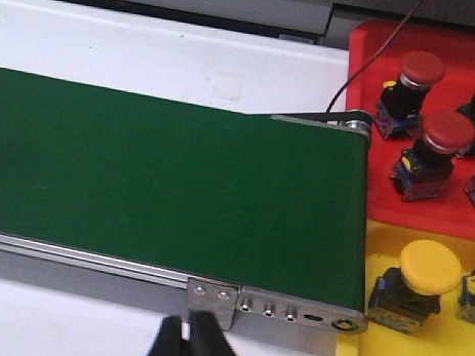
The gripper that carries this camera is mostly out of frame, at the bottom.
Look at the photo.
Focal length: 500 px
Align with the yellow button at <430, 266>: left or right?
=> right
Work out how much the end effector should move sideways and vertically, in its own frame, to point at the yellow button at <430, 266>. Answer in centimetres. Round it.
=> right by 15 / down by 7
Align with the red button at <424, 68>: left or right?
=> right
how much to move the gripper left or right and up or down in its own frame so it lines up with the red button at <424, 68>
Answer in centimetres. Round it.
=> right by 19 / up by 4
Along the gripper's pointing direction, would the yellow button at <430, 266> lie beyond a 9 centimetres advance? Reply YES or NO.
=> YES.
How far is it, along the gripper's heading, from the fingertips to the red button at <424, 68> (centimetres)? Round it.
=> 34
